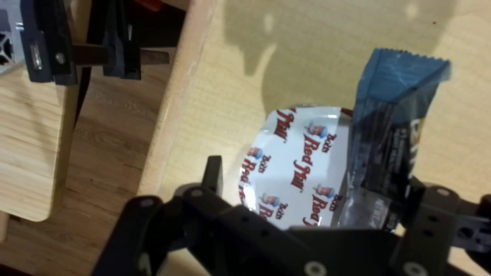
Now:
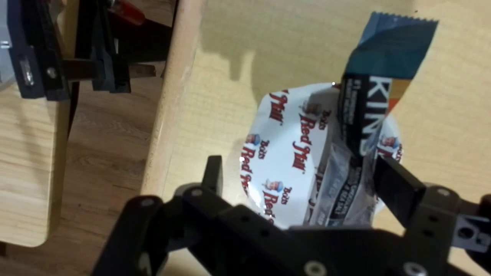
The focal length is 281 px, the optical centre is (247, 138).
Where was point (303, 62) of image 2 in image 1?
[311, 66]
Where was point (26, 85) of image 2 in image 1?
[34, 69]
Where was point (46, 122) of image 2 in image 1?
[55, 104]
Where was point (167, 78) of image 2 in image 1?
[174, 70]
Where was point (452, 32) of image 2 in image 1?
[470, 47]
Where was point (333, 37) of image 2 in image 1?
[344, 43]
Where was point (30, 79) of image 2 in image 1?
[38, 64]
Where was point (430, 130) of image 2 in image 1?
[437, 146]
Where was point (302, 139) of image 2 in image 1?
moved
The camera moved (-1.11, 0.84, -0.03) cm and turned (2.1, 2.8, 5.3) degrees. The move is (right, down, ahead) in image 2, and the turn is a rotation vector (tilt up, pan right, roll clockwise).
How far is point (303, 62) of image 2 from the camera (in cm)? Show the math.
Same point in image 1: (311, 66)
Lens distortion: small
With the camera's turn undone = (311, 66) rotated by (-2.1, -2.8, -5.3) degrees = (290, 73)
Parallax in x = 290 - 303 = -13 px
Pixels from centre = 290 - 247 = 43 px
Depth = (focal length * move right - pixels from centre * move ahead) / parallax = (281 * (-1.11) - 43 * (-0.03)) / (-13) = (-311.91 - (-1.29)) / (-13) = -310.62 / (-13) = 23.9 cm
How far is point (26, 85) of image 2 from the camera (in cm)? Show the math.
Same point in image 1: (34, 69)
Lens distortion: small
With the camera's turn undone = (34, 69) rotated by (-2.1, -2.8, -5.3) degrees = (8, 98)
Parallax in x = 8 - 26 = -18 px
Pixels from centre = 8 - 247 = -239 px
Depth = (focal length * move right - pixels from centre * move ahead) / parallax = (281 * (-1.11) - (-239) * (-0.03)) / (-18) = (-311.91 - 7.17) / (-18) = -319.08 / (-18) = 17.7 cm
